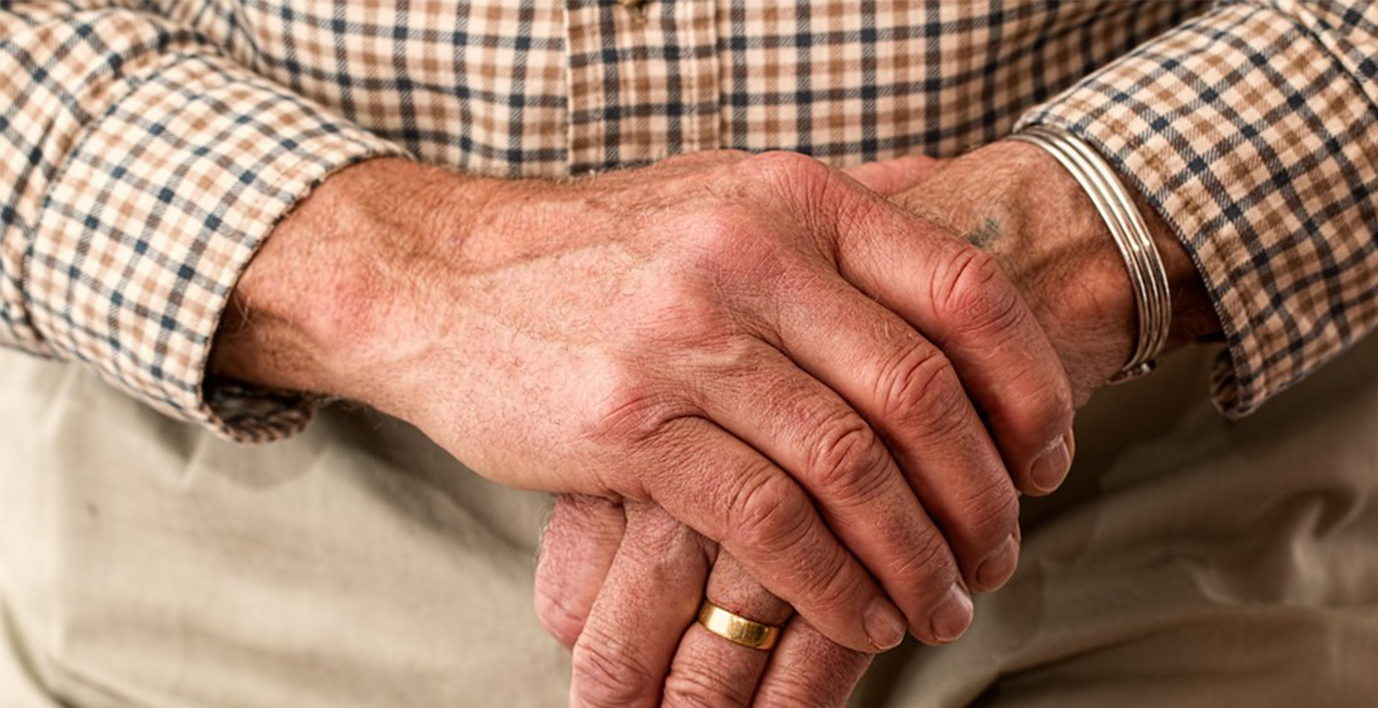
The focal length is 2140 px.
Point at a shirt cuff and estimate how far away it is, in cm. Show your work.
Location: (178, 230)
Opposite edges: (123, 387), (239, 67)
Size in the image = √((239 - 123)² + (387 - 67)²) = 340 px
True size ≈ 9.5 cm
Depth = focal length · true size / size in the image = 2140 · 9.5 / 340 = 59.8 cm
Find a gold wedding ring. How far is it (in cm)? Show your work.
Location: (738, 627)
Opposite edges: (699, 612), (777, 640)
Size in the image = √((777 - 699)² + (640 - 612)²) = 83 px
True size ≈ 2.2 cm
Depth = focal length · true size / size in the image = 2140 · 2.2 / 83 = 56.7 cm
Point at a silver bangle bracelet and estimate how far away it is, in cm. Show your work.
Location: (1122, 235)
Opposite edges: (1061, 128), (1163, 346)
Size in the image = √((1163 - 1061)² + (346 - 128)²) = 241 px
True size ≈ 6.4 cm
Depth = focal length · true size / size in the image = 2140 · 6.4 / 241 = 56.8 cm
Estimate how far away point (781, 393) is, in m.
0.526
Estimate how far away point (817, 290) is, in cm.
53.2
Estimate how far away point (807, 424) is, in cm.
52.3
